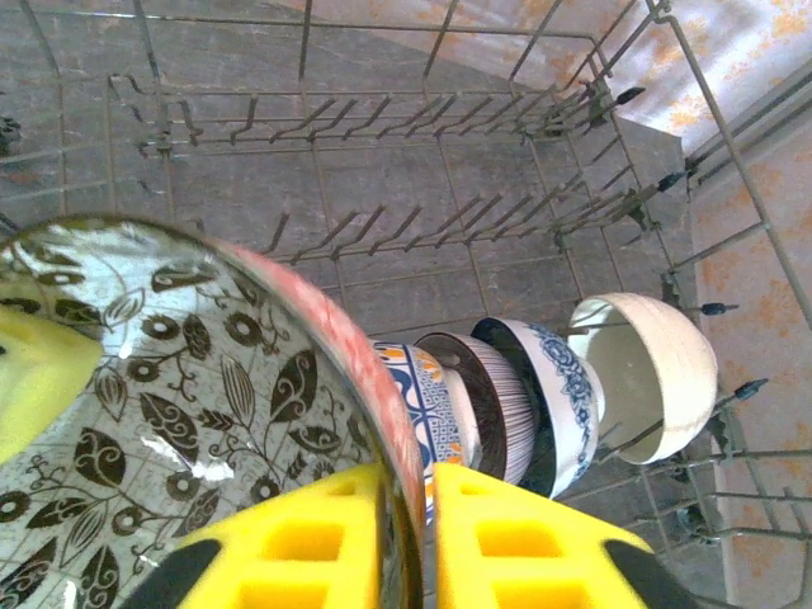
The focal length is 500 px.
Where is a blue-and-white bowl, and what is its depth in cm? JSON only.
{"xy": [565, 392], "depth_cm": 26.4}
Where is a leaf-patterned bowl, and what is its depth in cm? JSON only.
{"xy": [235, 390], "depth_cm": 13.3}
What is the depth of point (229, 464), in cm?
13.8
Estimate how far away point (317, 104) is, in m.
0.46
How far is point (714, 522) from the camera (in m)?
0.39
